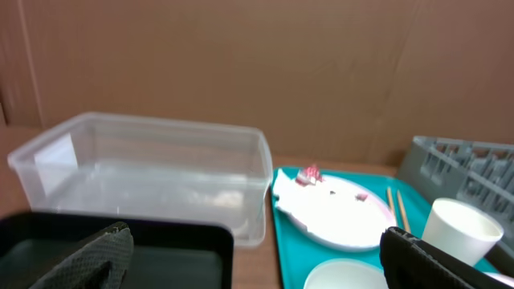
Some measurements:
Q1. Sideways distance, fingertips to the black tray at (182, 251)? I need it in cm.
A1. left by 9.6

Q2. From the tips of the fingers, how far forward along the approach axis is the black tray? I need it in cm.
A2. 17.0

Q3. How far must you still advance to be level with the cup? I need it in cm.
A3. 16.6

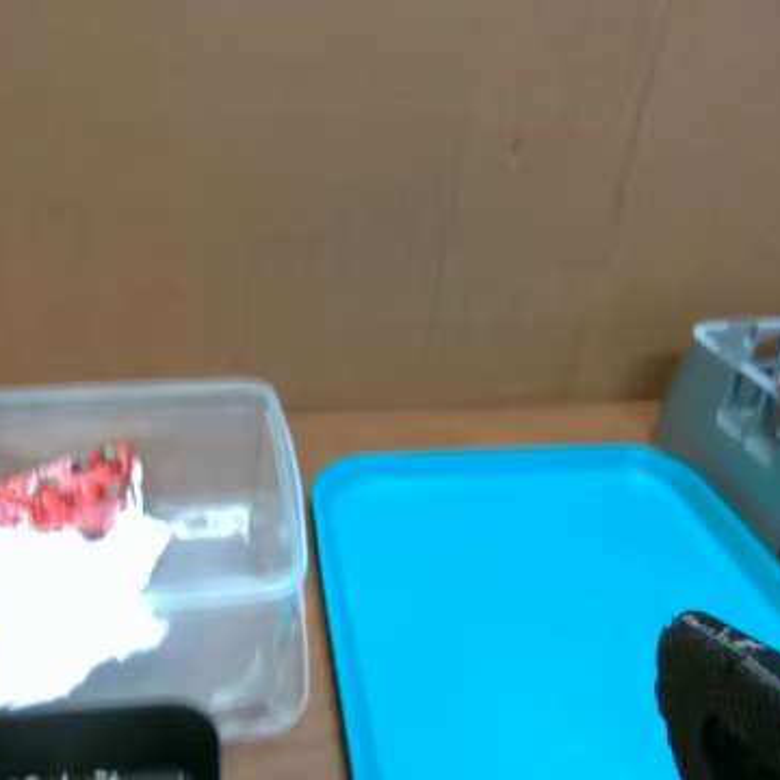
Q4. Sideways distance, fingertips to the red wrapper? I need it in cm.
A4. left by 16.8

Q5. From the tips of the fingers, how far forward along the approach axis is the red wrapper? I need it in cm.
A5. 31.7

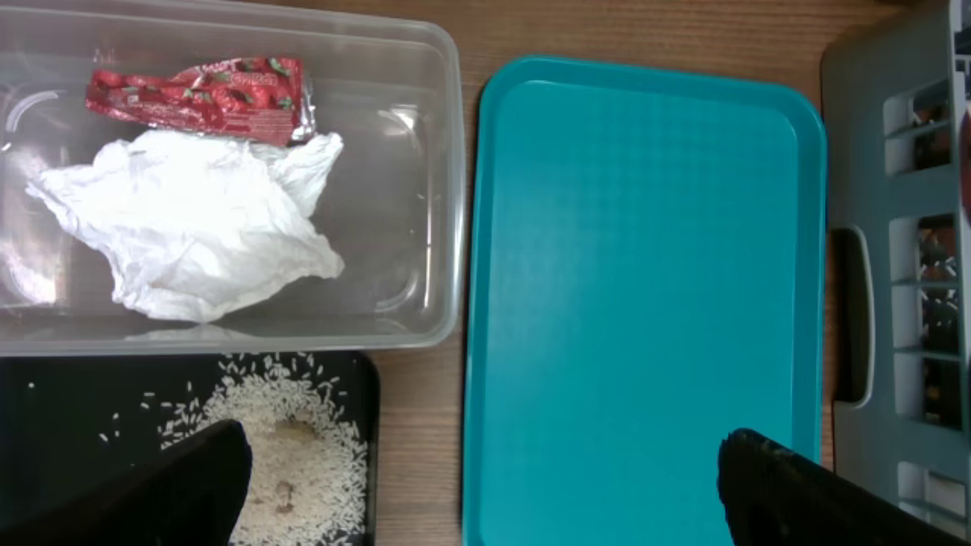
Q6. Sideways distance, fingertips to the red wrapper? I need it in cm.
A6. left by 16.3

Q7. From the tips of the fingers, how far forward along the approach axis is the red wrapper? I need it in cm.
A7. 26.9

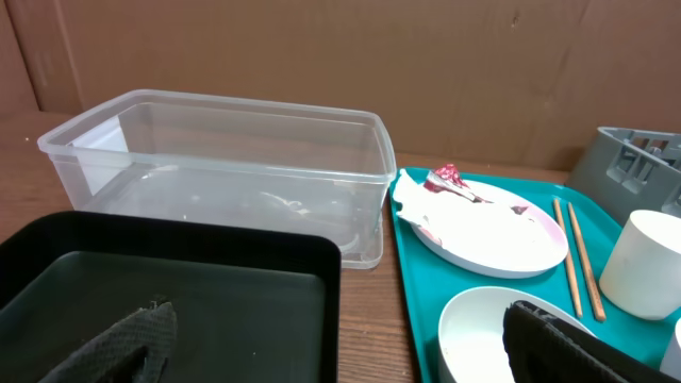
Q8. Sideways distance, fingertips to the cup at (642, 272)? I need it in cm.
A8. right by 27.3

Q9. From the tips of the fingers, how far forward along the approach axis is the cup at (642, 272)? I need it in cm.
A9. 17.6

